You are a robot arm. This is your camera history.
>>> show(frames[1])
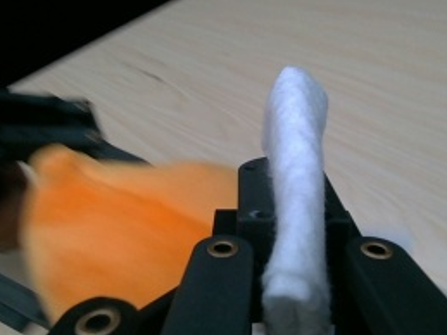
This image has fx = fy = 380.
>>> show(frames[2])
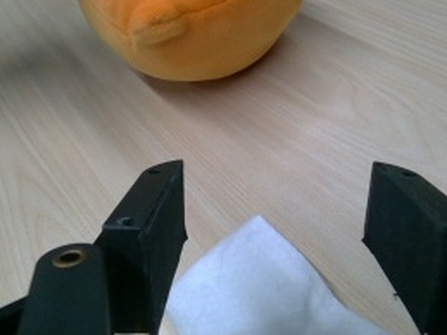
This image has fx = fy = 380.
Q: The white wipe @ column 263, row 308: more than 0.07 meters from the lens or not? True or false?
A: true
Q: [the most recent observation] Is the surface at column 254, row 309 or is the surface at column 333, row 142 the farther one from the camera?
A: the surface at column 333, row 142
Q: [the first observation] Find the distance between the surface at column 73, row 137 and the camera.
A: 0.185 meters
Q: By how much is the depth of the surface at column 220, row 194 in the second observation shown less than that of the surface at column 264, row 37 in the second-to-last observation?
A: 0.266 meters
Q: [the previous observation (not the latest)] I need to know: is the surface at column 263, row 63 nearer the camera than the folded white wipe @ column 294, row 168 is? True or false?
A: false
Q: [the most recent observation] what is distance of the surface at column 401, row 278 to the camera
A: 0.076 meters
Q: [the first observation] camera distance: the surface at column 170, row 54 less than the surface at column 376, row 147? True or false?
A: false
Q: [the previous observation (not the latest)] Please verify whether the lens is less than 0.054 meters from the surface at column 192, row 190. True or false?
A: false
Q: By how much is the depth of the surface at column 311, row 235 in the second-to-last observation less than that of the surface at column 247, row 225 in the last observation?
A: 0.094 meters
